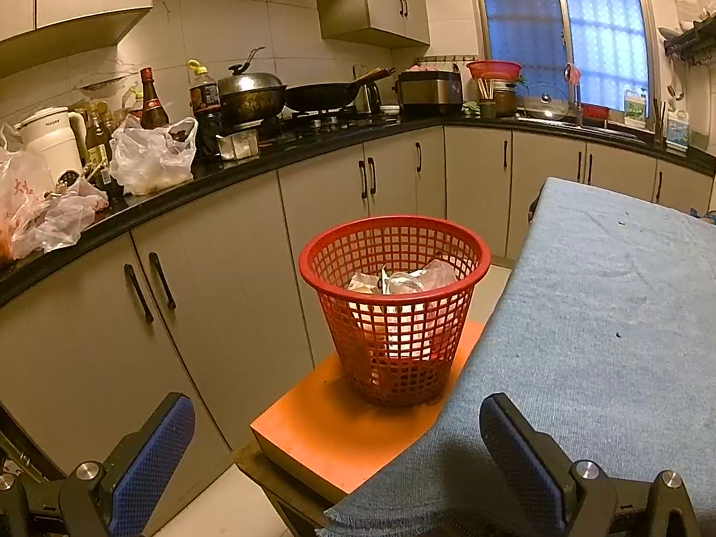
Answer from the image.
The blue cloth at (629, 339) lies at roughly 20.6 cm from the camera.
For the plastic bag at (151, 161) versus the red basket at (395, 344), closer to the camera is the red basket.
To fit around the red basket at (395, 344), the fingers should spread 18.2 cm.
